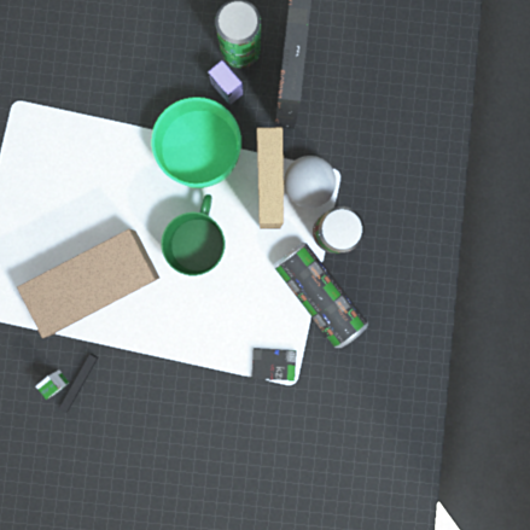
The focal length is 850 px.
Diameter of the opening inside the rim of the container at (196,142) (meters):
0.104 metres
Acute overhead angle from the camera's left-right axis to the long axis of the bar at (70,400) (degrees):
61°
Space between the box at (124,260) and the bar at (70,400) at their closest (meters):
0.044 metres
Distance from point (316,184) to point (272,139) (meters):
0.144 metres
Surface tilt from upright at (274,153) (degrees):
90°
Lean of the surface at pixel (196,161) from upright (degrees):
90°
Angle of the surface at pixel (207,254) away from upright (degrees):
90°
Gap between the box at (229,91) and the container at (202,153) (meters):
0.014 metres
